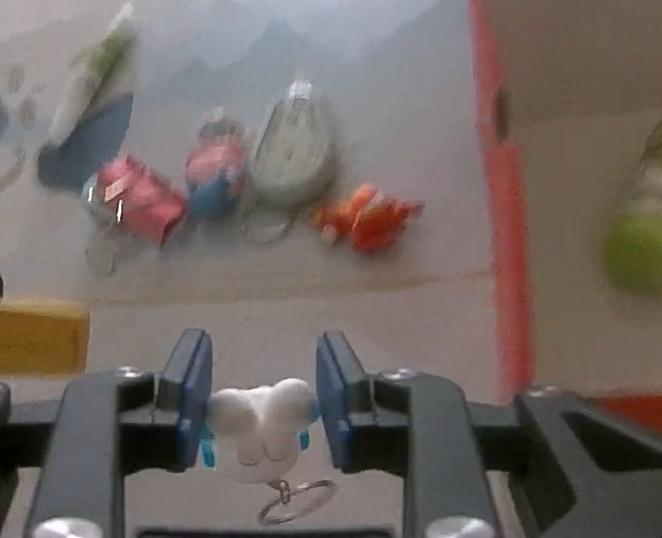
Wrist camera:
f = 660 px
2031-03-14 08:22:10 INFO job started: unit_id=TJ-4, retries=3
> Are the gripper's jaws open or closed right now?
The jaws are open, with a gap between the two fingers.
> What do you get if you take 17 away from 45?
28
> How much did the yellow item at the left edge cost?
I can't tell its price from a photo.
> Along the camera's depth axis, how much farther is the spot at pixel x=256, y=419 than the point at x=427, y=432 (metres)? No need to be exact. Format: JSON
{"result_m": 0.04}
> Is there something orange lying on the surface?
Yes, there is a small orange object lying there.
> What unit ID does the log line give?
TJ-4
